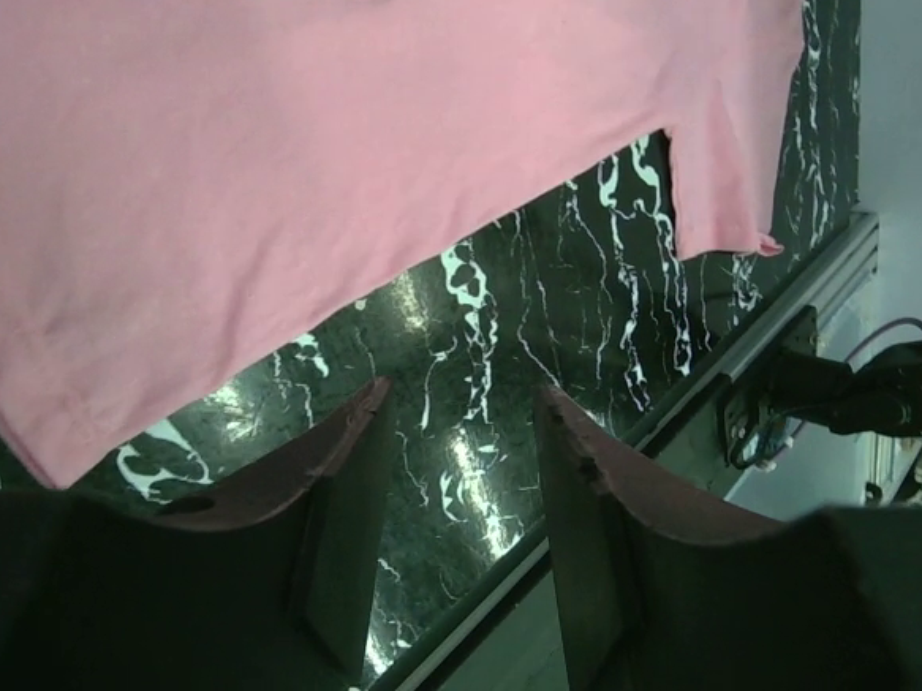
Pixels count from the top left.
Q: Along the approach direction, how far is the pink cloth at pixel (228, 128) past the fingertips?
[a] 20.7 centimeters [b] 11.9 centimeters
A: b
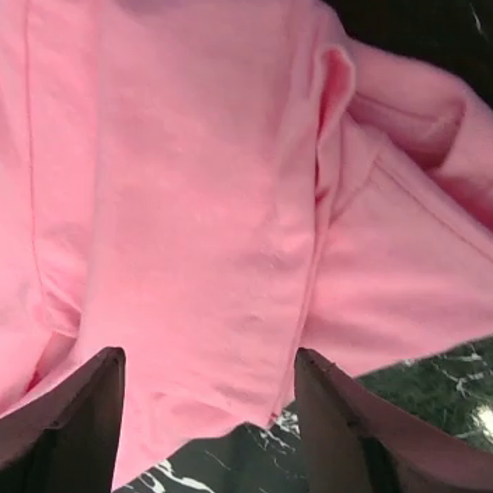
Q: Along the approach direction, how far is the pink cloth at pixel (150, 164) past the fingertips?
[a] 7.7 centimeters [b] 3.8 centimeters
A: a
